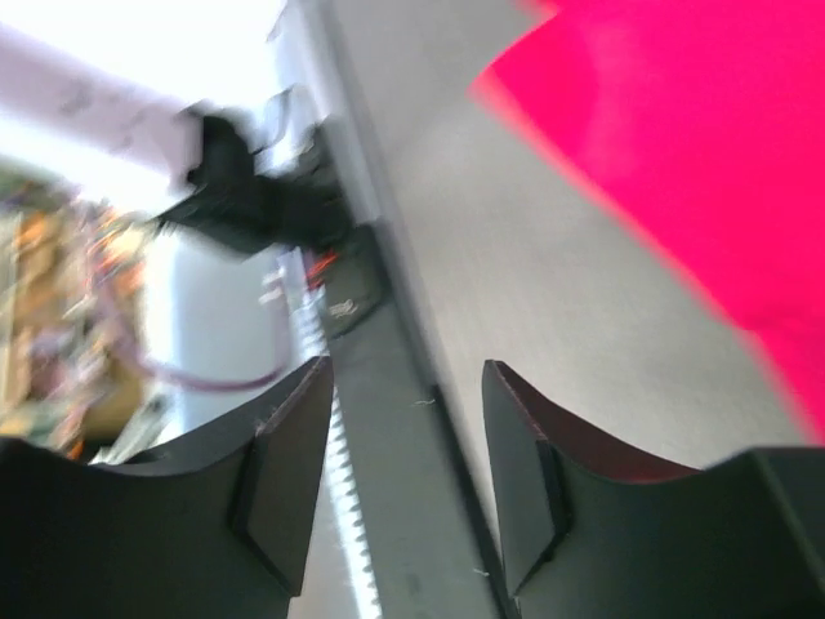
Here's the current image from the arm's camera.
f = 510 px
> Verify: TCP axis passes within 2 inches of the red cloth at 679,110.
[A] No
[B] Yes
[A] No
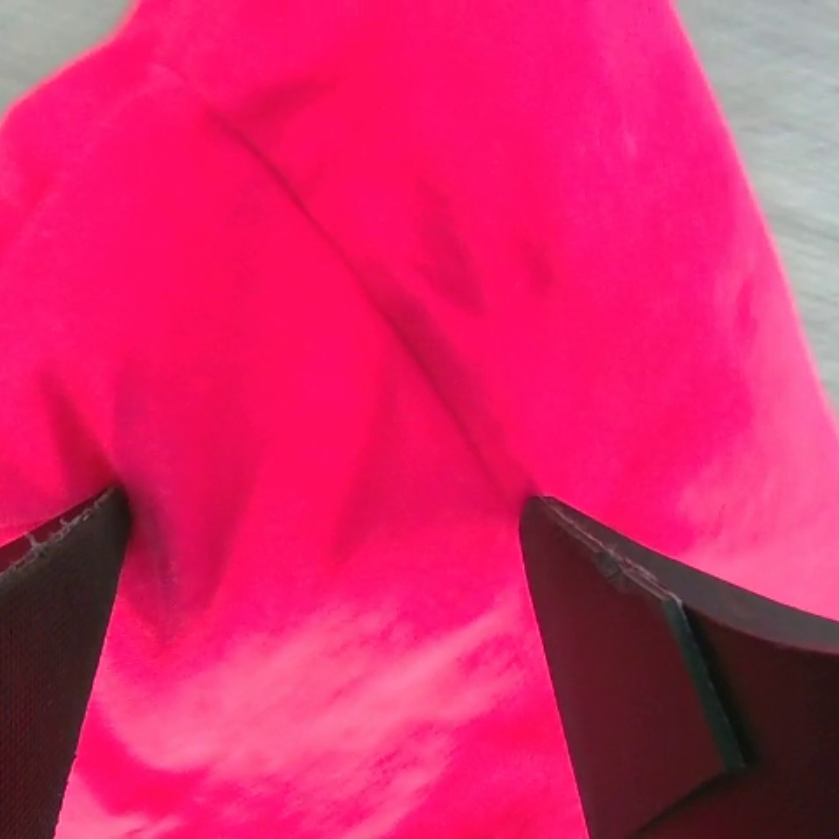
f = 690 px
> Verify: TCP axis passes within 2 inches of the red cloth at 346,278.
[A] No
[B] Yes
[B] Yes
